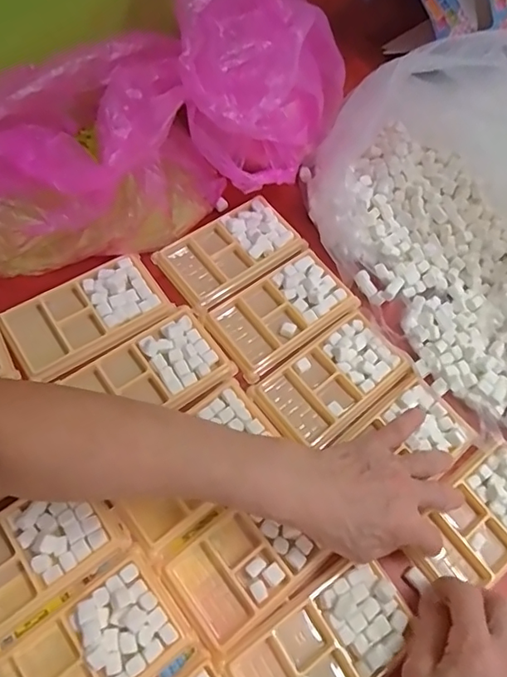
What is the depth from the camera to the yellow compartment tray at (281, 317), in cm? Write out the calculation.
Opposite edges: (225, 352), (332, 272)
True span parallel to the image plane ≈ 12.7 cm
Apparent span = sqrt((332 - 225)^2 + (352 - 272)^2) = 134 px
Focal length ≈ 520 px
Depth = focal length * true span / apparent span = 520 * 12.7 / 134 = 49.3 cm
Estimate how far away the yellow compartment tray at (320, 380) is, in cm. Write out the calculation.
Opposite edges: (278, 430), (388, 341)
True span parallel to the image plane ≈ 12.8 cm
Apparent span = sqrt((388 - 278)^2 + (430 - 341)^2) = 141 px
Depth = focal length * true span / apparent span = 520 * 12.8 / 141 = 47.2 cm
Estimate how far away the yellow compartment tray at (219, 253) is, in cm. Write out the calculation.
Opposite edges: (175, 285), (283, 217)
True span parallel to the image plane ≈ 12.9 cm
Apparent span = sqrt((283 - 175)^2 + (285 - 217)^2) = 128 px
Depth = focal length * true span / apparent span = 520 * 12.9 / 128 = 52.4 cm
